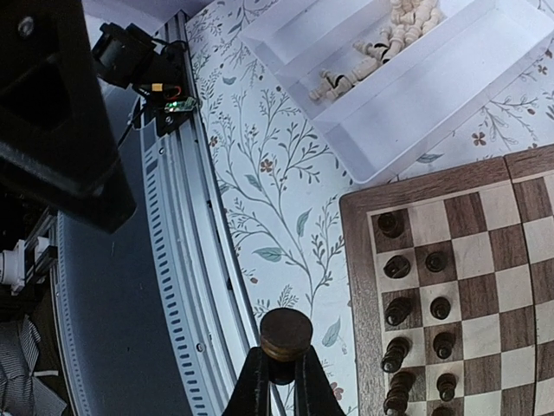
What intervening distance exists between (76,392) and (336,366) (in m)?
0.579

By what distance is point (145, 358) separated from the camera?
34.6cm

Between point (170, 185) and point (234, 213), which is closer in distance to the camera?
point (234, 213)

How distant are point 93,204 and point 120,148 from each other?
46.1 cm

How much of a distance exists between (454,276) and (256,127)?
25.5 centimetres

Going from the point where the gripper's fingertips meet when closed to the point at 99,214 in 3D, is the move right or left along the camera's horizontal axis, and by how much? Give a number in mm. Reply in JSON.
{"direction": "left", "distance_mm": 62}

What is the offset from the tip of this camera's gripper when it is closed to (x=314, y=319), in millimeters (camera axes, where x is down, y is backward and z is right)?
(51, -162, 32)

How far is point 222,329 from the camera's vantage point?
0.299m

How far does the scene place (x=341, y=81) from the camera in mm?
273

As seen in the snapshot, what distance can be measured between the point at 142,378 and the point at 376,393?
32.8 cm

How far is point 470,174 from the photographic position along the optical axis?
0.631ft

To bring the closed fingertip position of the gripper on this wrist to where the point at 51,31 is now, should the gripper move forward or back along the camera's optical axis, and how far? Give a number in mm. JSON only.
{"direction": "back", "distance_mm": 35}

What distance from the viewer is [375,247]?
8.65 inches

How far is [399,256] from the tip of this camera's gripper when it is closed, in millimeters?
131

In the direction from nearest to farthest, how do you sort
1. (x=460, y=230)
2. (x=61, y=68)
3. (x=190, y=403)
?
1. (x=61, y=68)
2. (x=460, y=230)
3. (x=190, y=403)

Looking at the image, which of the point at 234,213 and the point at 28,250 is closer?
the point at 234,213

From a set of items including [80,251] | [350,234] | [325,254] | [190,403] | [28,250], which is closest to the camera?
[350,234]

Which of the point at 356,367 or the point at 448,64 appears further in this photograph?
the point at 448,64

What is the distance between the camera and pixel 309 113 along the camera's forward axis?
0.300 metres

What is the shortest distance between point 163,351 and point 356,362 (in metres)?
0.254

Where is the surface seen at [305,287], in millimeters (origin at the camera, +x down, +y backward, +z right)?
(75, -266, 25)

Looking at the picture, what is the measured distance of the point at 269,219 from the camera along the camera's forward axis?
0.300 m

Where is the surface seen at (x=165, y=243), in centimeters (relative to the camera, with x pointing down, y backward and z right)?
(4.9, -36.5, -14.7)

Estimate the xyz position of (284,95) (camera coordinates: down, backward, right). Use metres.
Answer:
(-0.127, -0.325, 0.007)

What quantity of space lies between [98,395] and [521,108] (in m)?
0.732

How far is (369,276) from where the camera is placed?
21.8cm

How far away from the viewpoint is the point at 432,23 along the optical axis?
0.774 feet
